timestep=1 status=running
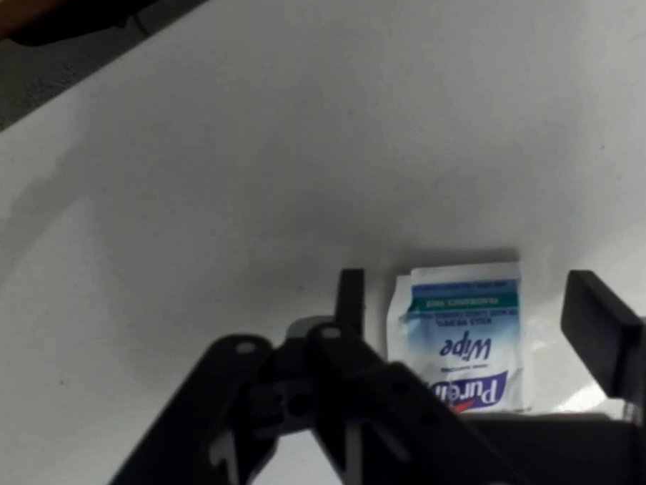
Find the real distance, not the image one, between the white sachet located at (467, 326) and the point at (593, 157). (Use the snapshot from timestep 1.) Roughly 72 millimeters.
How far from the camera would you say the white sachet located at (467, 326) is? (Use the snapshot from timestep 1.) Roughly 167 millimeters.
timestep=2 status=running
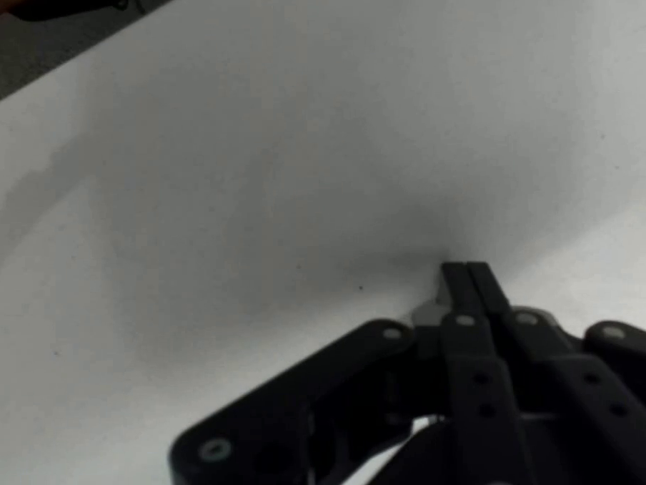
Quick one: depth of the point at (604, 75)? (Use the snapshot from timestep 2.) Roughly 171 millimeters.
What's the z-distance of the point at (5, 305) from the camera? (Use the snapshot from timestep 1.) Roughly 180 millimeters.
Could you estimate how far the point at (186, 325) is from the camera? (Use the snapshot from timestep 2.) Roughly 179 millimeters.
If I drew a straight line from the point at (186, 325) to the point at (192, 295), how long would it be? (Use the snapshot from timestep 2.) Roughly 10 millimeters.
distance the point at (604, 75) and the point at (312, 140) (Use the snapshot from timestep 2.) Roughly 102 millimeters.
